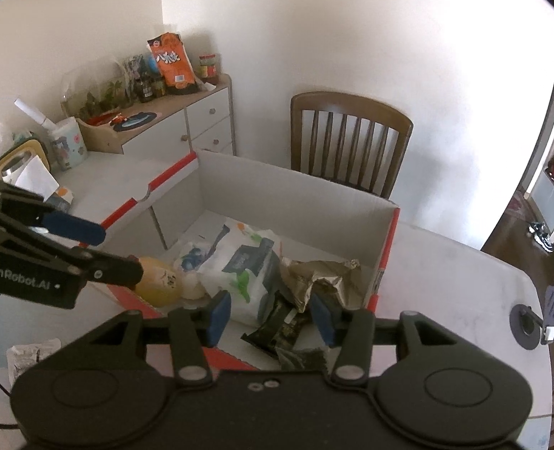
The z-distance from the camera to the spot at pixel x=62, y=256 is 10 cm.
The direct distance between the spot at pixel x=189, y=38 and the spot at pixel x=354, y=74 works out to 72 cm.
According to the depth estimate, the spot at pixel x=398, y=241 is 37 cm from the camera.
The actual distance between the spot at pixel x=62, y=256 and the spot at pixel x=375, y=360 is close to 29 cm.
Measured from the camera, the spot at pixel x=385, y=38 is 68 cm away.
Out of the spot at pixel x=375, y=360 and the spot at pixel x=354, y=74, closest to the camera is the spot at pixel x=375, y=360.
